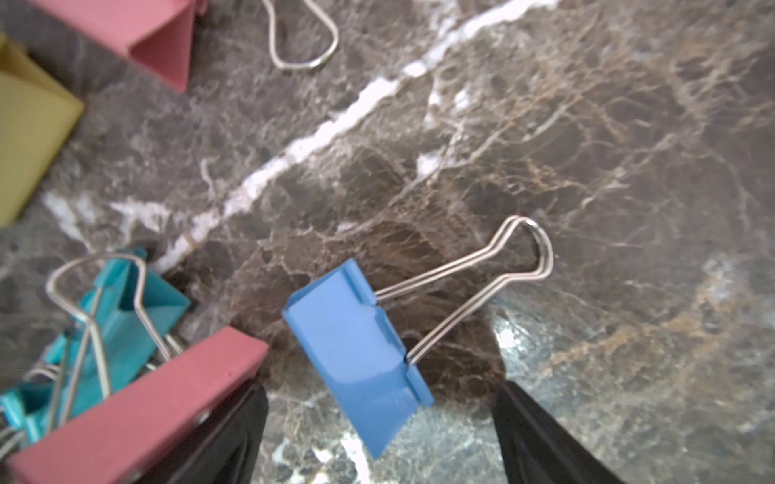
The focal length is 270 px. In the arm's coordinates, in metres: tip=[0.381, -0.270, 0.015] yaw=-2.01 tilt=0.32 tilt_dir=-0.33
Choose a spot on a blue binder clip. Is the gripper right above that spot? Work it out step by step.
Blue binder clip: at (378, 392)
Where the gripper would land: (379, 395)
Gap right in the image ≈ 0.000 m
Gap up in the image ≈ 0.008 m
Image right, in the arm's axes = (cos(yaw), sin(yaw)) = (cos(-2.01), sin(-2.01)) = (-0.425, -0.905)
Image up, in the arm's axes = (-sin(yaw), cos(yaw)) = (0.905, -0.425)
Move = gap right × image right + gap up × image up = 0.000 × (-0.425, -0.905) + 0.008 × (0.905, -0.425) = (0.007, -0.003) m
Target = tip + move = (0.381, -0.270) + (0.007, -0.003) = (0.388, -0.273) m
Length of the move = √(0.007² + (-0.003)²) = 0.008 m
Lined up (within 0.02 m)? 0.008 < 0.02, so yes
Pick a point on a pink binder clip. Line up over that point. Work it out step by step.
Pink binder clip: at (143, 29)
Where the gripper would land: (379, 395)
Gap right in the image ≈ -0.057 m
Gap up in the image ≈ 0.103 m
Image right, in the arm's axes = (cos(yaw), sin(yaw)) = (cos(-2.01), sin(-2.01)) = (-0.425, -0.905)
Image up, in the arm's axes = (-sin(yaw), cos(yaw)) = (0.905, -0.425)
Move = gap right × image right + gap up × image up = -0.057 × (-0.425, -0.905) + 0.103 × (0.905, -0.425) = (0.117, 0.008) m
Target = tip + move = (0.381, -0.270) + (0.117, 0.008) = (0.498, -0.262) m
Length of the move = √(0.117² + 0.008²) = 0.117 m
Lined up before moving (within 0.02 m)? 0.117 ≥ 0.02, so no
